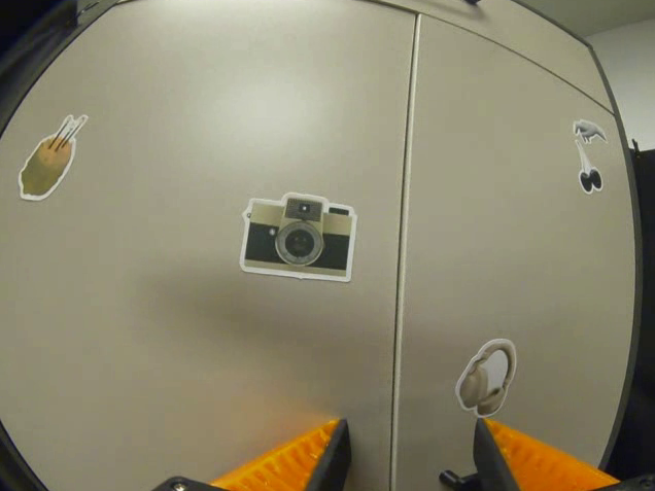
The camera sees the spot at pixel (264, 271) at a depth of 13.5 cm.
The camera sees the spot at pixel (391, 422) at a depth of 13.5 cm.
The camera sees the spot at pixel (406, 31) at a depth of 18.2 cm.
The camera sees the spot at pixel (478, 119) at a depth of 18.0 cm.
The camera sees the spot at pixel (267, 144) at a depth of 14.5 cm.
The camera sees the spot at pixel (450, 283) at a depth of 15.5 cm.
